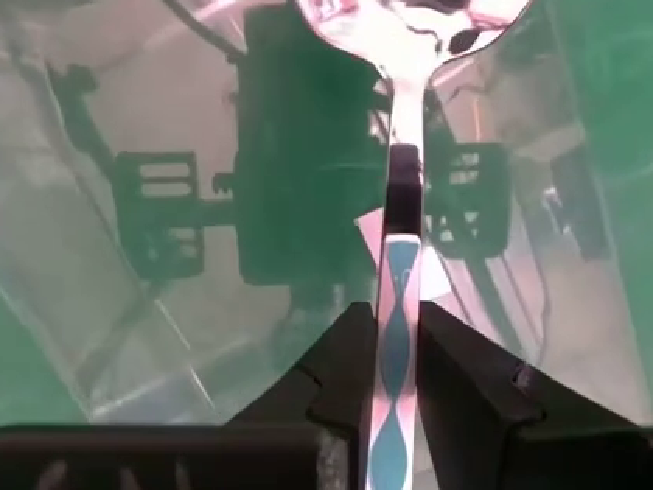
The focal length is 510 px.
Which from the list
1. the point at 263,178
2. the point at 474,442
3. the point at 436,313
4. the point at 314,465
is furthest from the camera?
the point at 263,178

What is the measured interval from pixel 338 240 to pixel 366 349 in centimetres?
4.8

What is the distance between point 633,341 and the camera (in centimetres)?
13.5

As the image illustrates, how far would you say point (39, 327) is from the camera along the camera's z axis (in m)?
0.13

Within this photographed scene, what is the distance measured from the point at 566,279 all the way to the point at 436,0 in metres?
0.08

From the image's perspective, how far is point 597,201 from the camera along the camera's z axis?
124 millimetres

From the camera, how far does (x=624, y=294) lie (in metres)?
0.13

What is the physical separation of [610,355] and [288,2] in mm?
123

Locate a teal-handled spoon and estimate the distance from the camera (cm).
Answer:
(405, 139), 10.6 cm

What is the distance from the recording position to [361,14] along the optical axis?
100 mm

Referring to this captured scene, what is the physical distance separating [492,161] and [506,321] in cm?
4.3

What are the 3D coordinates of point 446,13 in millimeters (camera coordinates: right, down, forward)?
(24, -47, 100)

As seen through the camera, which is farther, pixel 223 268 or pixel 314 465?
pixel 223 268

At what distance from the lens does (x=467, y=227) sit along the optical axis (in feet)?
0.41

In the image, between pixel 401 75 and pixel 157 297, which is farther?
pixel 157 297

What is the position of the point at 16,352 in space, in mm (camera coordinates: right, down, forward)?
(-80, 28, 132)

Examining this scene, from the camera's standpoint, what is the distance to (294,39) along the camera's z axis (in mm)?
111

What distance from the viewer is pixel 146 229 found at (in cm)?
12.2
